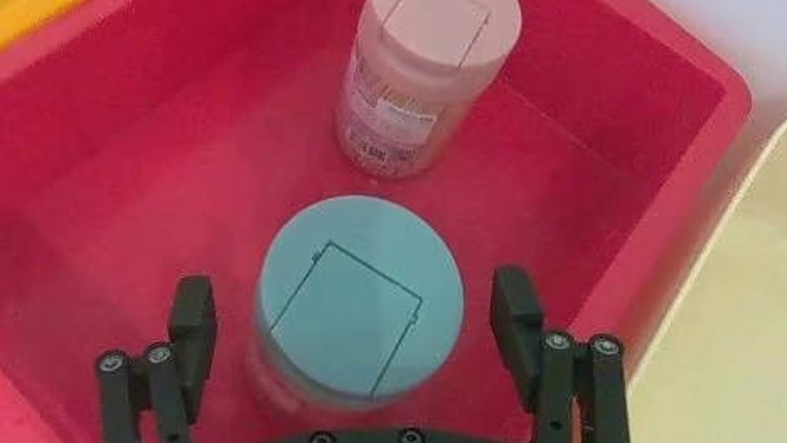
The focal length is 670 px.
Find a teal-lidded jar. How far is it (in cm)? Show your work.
Position in the image: (358, 304)
Opposite edges: (327, 201), (392, 396)
Size in pixels = √((392 - 327)² + (396 - 201)²) = 206 px
Actual size ≈ 4.8 cm
Depth = focal length × actual size / size in pixels = 670 × 4.8 / 206 = 15.6 cm
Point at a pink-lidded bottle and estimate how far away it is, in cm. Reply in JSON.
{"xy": [425, 56], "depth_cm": 19.9}
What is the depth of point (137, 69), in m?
0.234
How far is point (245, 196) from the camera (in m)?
0.255
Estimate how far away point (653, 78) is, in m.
0.247
